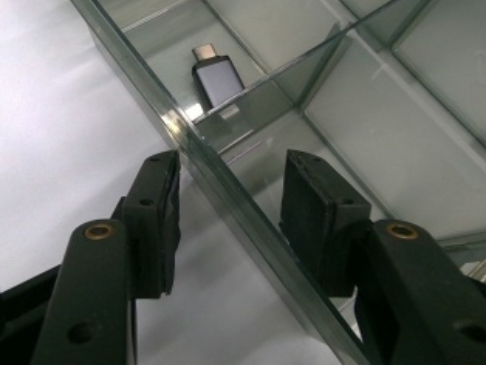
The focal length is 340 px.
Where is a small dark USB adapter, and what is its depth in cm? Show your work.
Location: (219, 82)
Edge pixels: (195, 82), (233, 63)
Size in the image = √((233 − 195)² + (82 − 63)²) = 42 px
Physical size ≈ 1.5 cm
Distance from the camera = focal length × physical size / size in the image = 340 × 1.5 / 42 = 12.1 cm
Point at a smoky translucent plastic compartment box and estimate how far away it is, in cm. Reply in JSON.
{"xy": [392, 78], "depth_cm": 7.9}
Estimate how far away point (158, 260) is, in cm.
6.8
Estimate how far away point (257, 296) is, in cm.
10.3
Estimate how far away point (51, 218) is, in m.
0.106
